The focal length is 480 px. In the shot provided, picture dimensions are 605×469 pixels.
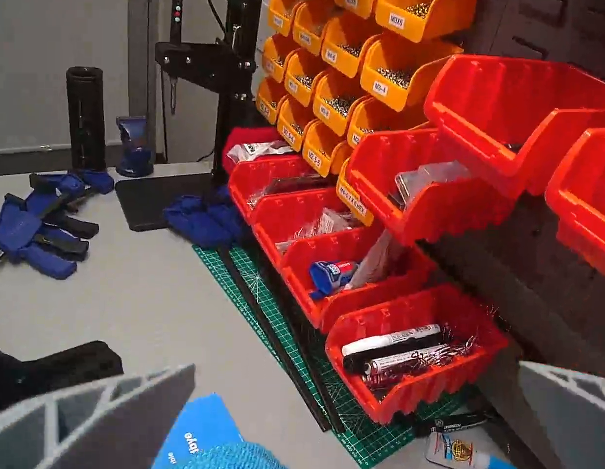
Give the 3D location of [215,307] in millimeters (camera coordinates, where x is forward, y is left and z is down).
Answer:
(680, 125, 102)

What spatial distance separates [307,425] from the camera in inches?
21.42

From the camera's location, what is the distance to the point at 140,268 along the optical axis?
723 millimetres

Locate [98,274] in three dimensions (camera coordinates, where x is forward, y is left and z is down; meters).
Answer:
(0.699, 0.296, 0.056)

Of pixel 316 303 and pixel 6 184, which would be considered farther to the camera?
pixel 6 184

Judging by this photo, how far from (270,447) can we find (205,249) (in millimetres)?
361

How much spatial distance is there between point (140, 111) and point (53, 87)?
418 mm

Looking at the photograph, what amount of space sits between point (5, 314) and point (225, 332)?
283 mm

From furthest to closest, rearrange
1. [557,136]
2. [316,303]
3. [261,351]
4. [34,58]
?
[34,58] > [261,351] > [316,303] > [557,136]

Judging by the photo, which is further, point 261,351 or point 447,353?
point 261,351

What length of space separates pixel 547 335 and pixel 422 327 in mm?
137

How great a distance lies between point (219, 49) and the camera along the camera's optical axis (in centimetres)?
74.5

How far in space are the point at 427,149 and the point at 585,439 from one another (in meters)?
0.44

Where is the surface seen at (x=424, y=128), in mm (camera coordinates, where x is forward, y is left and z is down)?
(530, -136, -122)

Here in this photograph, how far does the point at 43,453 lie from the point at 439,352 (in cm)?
43.4

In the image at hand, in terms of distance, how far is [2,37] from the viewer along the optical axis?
198.7cm

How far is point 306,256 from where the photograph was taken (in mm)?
583

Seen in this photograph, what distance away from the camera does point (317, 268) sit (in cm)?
57.8

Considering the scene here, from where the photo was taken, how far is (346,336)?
494 mm

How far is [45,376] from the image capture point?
21.7cm

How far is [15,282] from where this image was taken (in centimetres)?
65.8

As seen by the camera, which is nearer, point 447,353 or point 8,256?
point 447,353

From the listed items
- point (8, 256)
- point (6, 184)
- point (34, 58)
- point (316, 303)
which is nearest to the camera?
point (316, 303)
